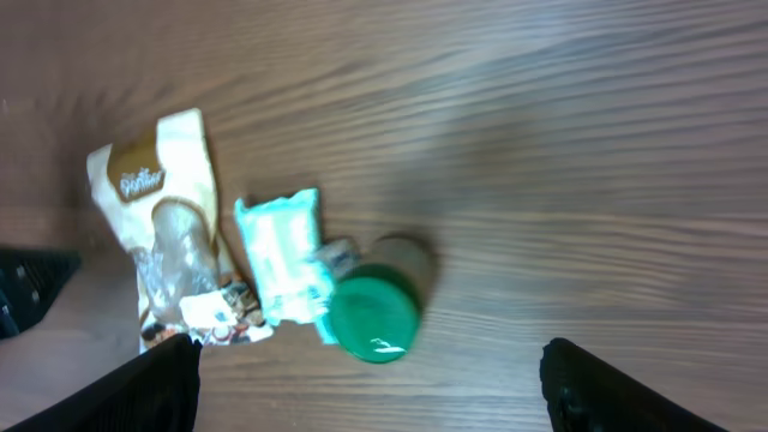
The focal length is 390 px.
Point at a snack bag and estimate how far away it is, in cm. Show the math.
Pixel: (150, 175)
Edges: (139, 138), (207, 343)
Size in the image = √((207 − 139)² + (343 − 138)²) = 216 px
True size ≈ 21.1 cm
Distance = focal length × true size / size in the image = 390 × 21.1 / 216 = 38.1 cm
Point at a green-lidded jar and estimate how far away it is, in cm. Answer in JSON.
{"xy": [375, 311], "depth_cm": 25.5}
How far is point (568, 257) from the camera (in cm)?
29.3
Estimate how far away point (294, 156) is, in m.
0.337
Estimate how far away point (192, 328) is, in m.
0.384
